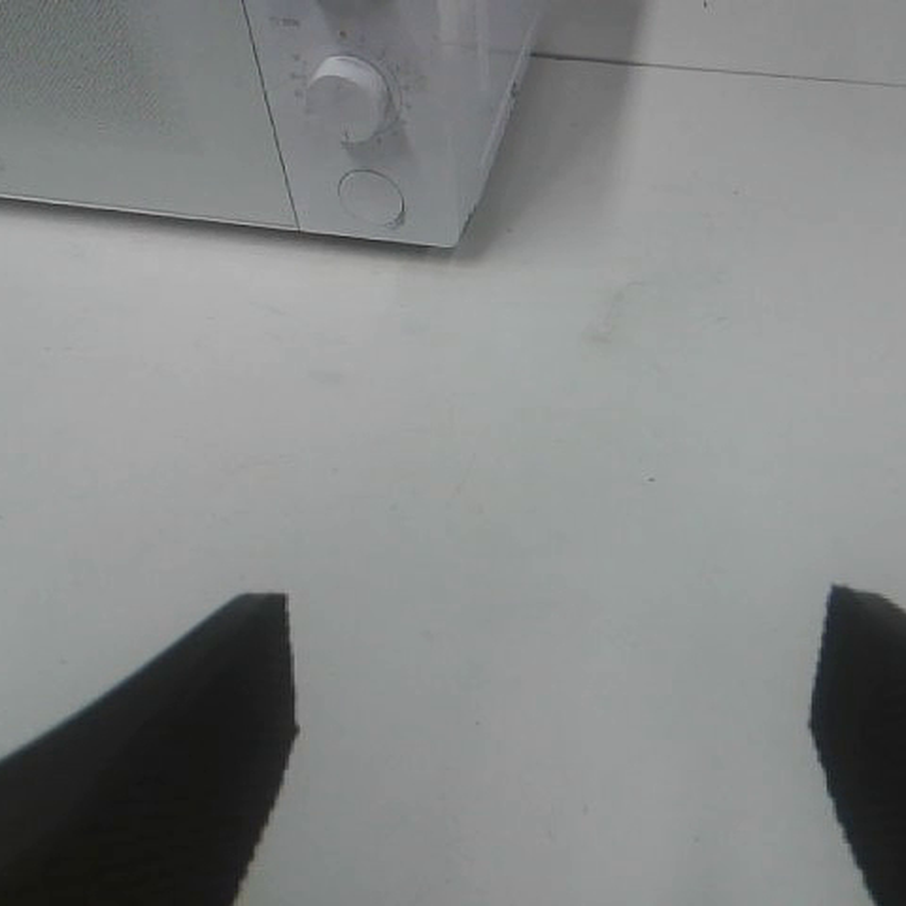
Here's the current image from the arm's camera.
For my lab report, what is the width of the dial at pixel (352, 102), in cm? 4.1 cm
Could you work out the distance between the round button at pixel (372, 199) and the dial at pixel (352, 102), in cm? 6.9 cm
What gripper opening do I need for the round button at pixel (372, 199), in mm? 35 mm
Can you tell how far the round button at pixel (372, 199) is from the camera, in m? 0.509 m
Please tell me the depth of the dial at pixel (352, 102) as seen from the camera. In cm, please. 44.7 cm
